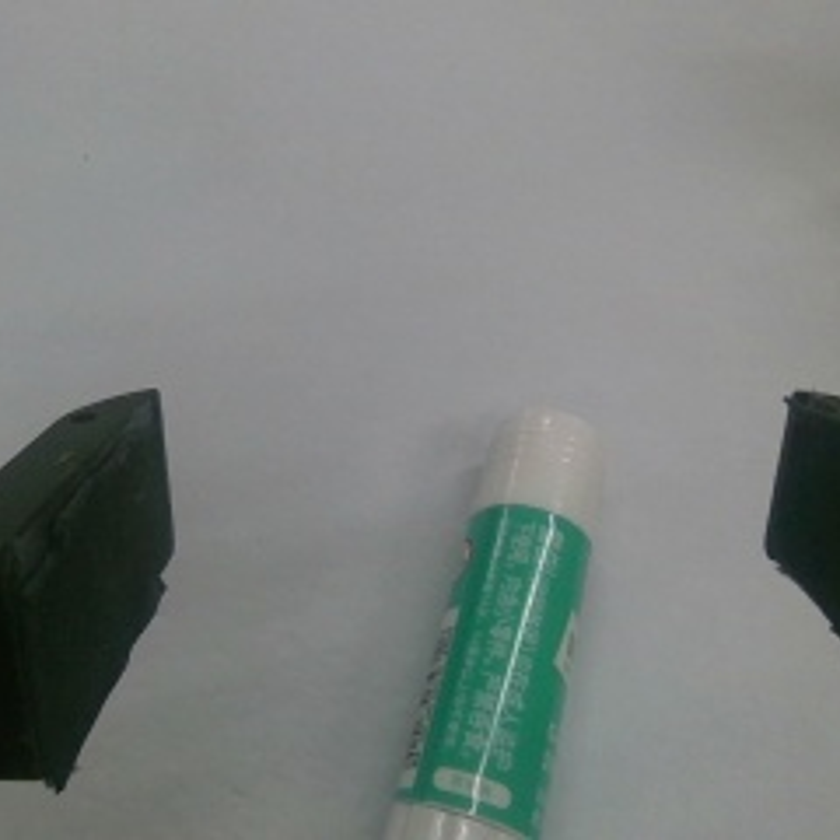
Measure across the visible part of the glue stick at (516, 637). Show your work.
Physical size ≈ 2.2 cm
Opposite edges: (446, 618), (567, 651)
Size in the image = √((567 − 446)² + (651 − 618)²) = 125 px
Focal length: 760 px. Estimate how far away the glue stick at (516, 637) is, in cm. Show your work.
Distance from the camera = focal length × physical size / size in the image = 760 × 2.2 / 125 = 13.4 cm
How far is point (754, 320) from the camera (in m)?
0.227
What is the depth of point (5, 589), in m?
0.064
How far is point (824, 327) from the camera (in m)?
0.232
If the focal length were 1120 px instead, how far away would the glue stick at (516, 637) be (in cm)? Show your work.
Distance from the camera = focal length × physical size / size in the image = 1120 × 2.2 / 125 = 19.7 cm
